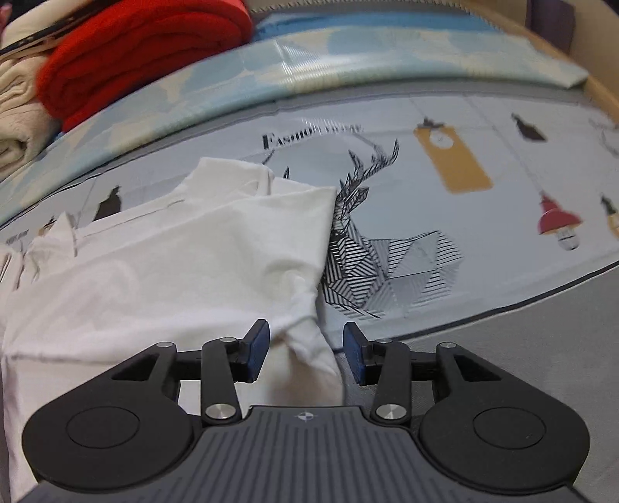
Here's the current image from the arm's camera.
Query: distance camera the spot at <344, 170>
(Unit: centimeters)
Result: 28.9
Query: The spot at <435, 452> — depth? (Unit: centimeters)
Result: 4.3
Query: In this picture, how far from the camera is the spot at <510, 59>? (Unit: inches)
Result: 15.9
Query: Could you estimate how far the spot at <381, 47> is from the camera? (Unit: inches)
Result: 17.4
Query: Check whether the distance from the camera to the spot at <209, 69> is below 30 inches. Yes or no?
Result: yes
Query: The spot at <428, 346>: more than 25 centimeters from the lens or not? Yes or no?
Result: no
